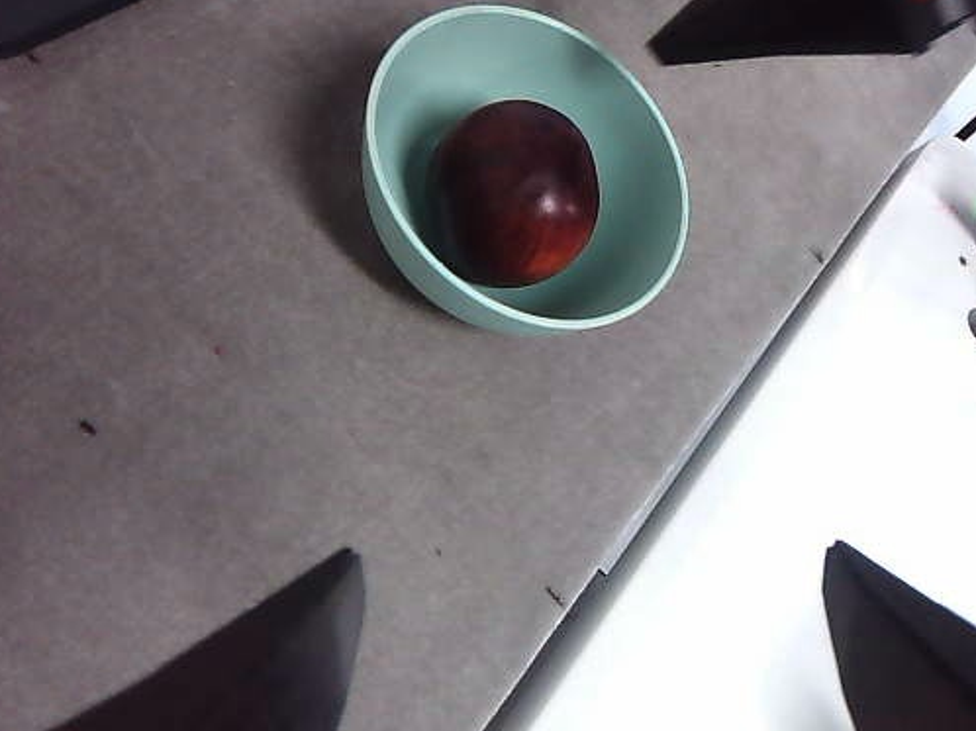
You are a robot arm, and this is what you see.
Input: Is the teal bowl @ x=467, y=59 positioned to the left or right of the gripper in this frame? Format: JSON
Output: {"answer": "left"}
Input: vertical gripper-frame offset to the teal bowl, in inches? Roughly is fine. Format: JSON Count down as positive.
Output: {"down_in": -2}
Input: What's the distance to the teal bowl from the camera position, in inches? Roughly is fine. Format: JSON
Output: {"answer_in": 13}
